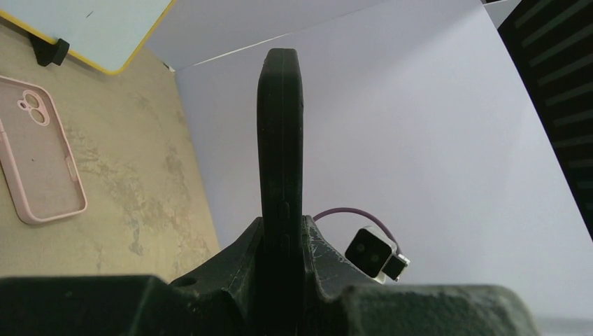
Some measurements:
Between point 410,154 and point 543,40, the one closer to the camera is point 410,154.
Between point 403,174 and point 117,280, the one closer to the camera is point 117,280.
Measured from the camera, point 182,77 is 0.88 m away.
